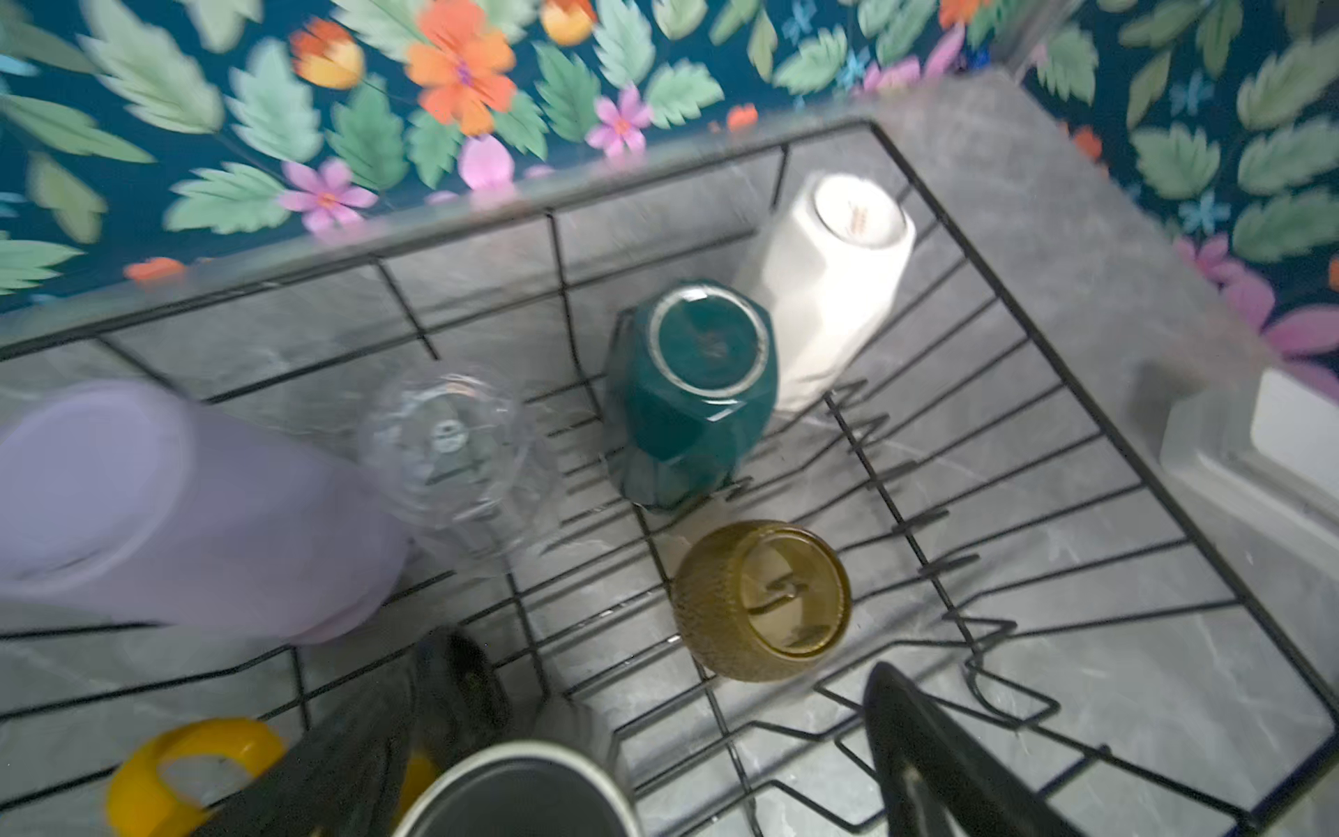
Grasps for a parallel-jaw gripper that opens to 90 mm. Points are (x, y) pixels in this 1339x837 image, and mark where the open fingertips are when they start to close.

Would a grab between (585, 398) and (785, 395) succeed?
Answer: Yes

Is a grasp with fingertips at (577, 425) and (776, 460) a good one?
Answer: No

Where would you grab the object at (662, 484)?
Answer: [[591, 355], [784, 432]]

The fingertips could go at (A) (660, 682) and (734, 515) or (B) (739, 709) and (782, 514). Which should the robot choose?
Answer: B

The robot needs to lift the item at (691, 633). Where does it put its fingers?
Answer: [[728, 501], [773, 710]]

